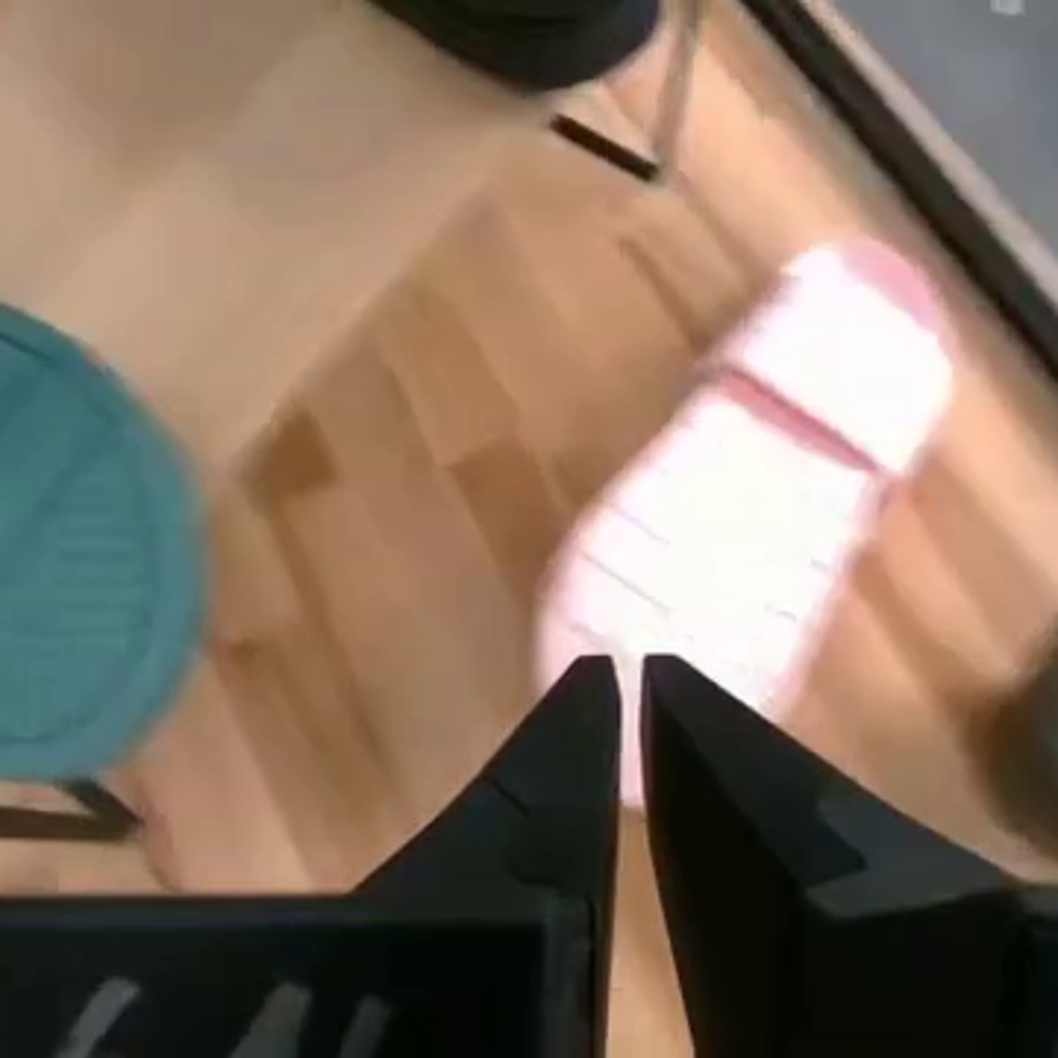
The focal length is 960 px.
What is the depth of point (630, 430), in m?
0.458
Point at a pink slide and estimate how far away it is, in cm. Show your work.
Pixel: (756, 483)
Edge pixels: (650, 441), (839, 591)
Size in pixels = √((839 - 650)² + (591 - 441)²) = 241 px
Physical size ≈ 9.5 cm
Distance from the camera = focal length × physical size / size in pixels = 960 × 9.5 / 241 = 37.8 cm
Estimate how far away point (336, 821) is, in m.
0.398
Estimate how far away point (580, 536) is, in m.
0.371
